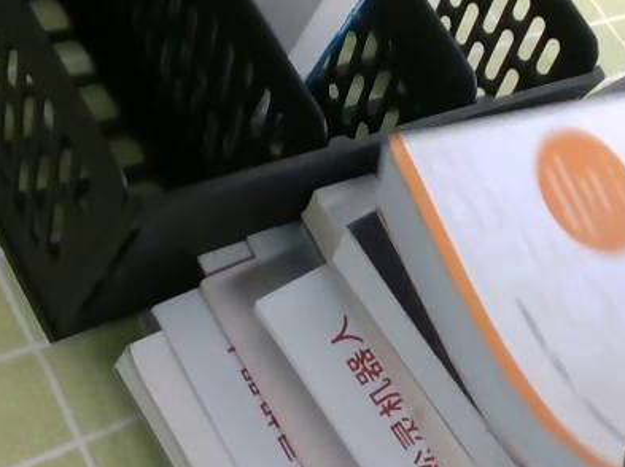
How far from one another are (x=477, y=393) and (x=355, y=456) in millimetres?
49

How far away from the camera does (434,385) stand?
0.329 m

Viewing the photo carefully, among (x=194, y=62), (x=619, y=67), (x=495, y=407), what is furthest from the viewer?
(x=619, y=67)

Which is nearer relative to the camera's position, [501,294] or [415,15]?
[501,294]

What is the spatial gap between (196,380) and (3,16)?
14.3 cm

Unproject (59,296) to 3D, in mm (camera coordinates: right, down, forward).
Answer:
(-95, 24, 365)

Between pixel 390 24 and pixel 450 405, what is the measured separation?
0.634 ft

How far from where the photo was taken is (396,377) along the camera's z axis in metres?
0.344

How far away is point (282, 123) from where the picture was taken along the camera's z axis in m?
0.372

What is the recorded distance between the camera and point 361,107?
468mm

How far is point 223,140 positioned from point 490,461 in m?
0.173

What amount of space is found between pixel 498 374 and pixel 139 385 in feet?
0.420

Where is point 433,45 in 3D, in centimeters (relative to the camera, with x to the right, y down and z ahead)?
(5.3, -8.2, 42.6)

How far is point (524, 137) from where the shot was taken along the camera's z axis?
35.0 centimetres

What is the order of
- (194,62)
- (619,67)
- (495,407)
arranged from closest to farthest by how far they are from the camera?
(495,407), (194,62), (619,67)

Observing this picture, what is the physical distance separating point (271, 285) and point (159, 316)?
0.046m

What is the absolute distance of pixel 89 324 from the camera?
385 mm

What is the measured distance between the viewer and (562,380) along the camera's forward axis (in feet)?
0.997

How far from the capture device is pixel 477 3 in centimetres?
50.3

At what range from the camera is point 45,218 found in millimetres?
356

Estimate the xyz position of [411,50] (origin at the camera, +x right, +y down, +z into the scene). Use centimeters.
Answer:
(4.4, -8.2, 43.7)

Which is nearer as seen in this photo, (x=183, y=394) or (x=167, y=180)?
(x=183, y=394)

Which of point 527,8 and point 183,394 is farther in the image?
point 527,8
